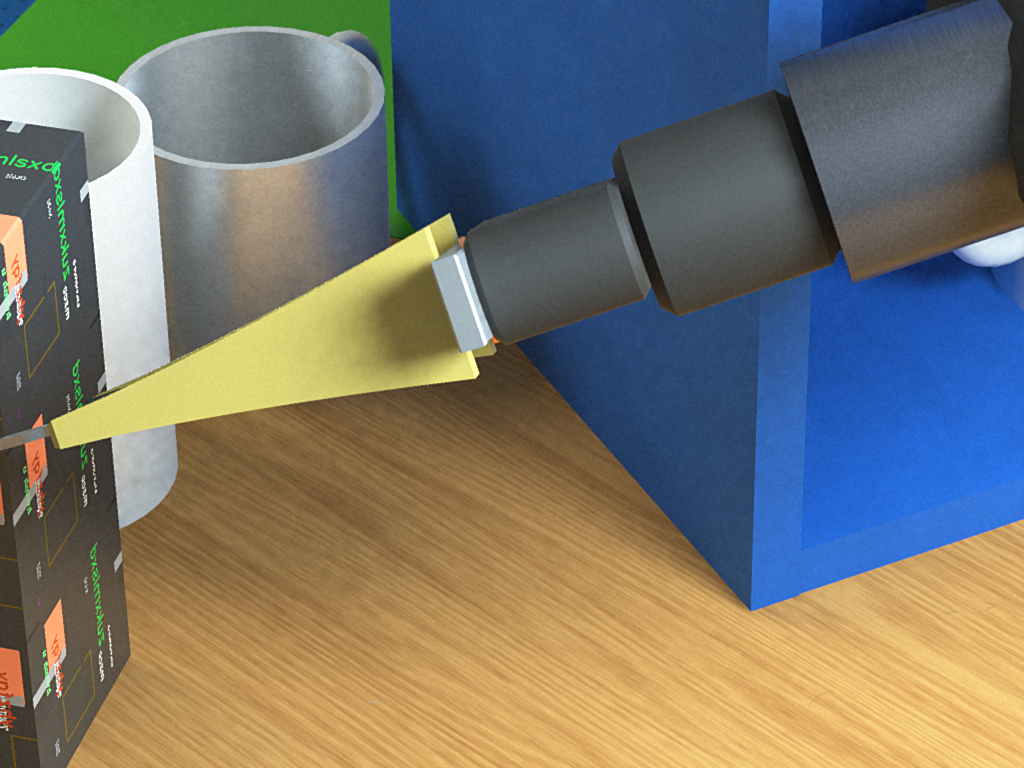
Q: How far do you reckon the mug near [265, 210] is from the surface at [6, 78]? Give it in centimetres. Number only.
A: 8.2
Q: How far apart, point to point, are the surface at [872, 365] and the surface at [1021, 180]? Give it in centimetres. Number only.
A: 29.5
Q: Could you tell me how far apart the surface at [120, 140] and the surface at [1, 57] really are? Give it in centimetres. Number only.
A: 23.6
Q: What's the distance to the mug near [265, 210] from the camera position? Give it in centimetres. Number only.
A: 109.0
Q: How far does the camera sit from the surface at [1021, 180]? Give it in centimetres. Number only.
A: 82.1
